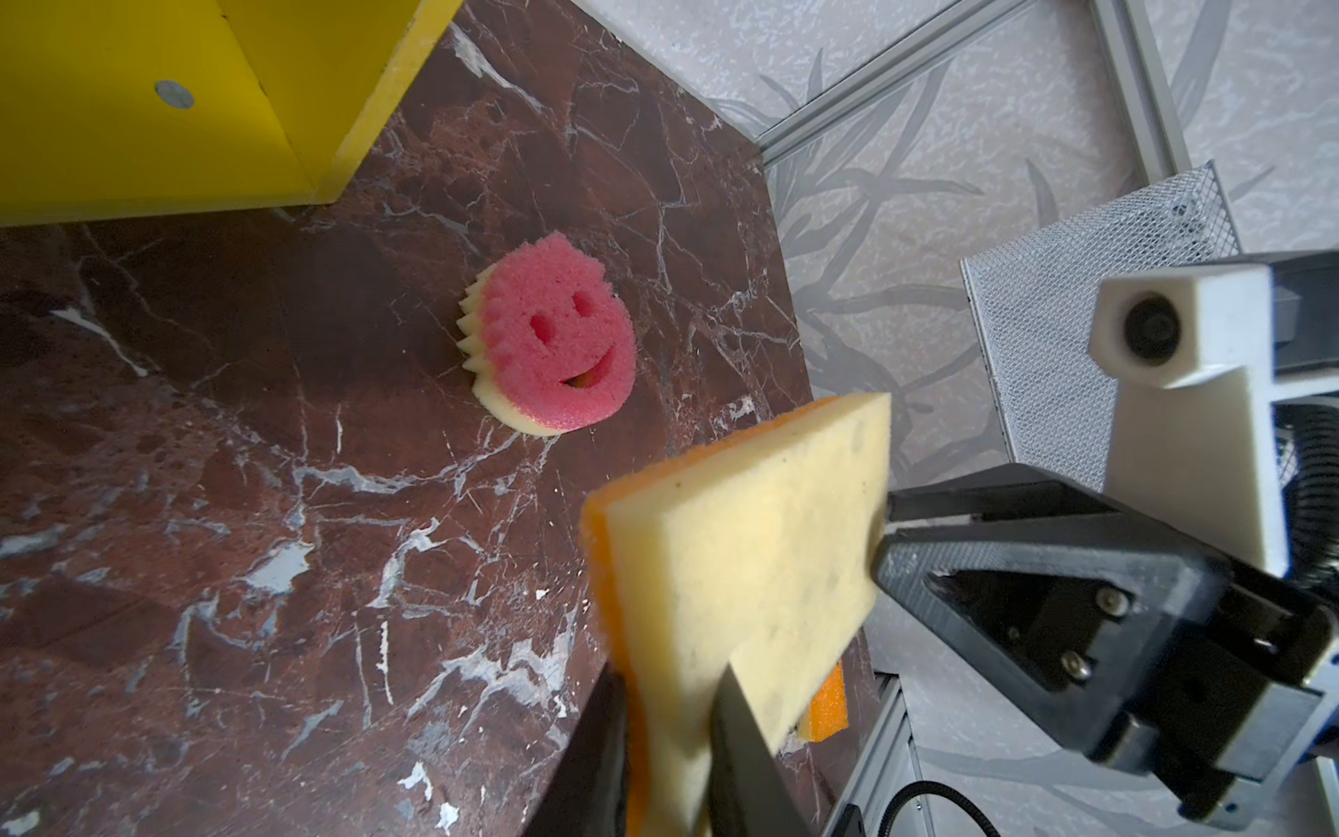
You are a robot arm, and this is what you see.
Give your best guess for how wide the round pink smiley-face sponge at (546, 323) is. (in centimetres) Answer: 10.1
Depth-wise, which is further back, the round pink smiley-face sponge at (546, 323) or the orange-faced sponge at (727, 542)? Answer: round pink smiley-face sponge
